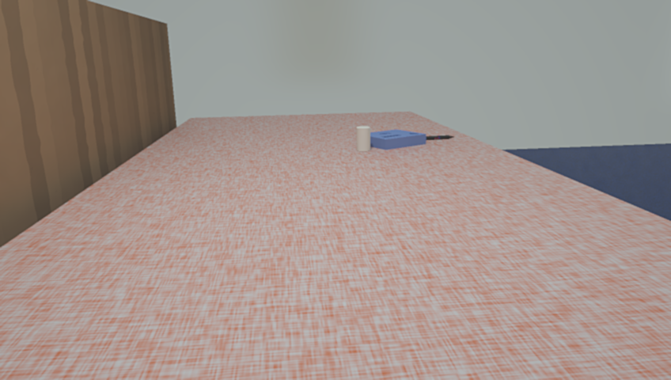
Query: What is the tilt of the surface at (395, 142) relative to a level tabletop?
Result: ~89°.
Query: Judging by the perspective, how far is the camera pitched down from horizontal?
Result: ~14°.
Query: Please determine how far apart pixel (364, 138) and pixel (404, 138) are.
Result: ~3.8 inches.
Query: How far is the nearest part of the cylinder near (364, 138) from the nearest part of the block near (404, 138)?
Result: ~0.9 inches.
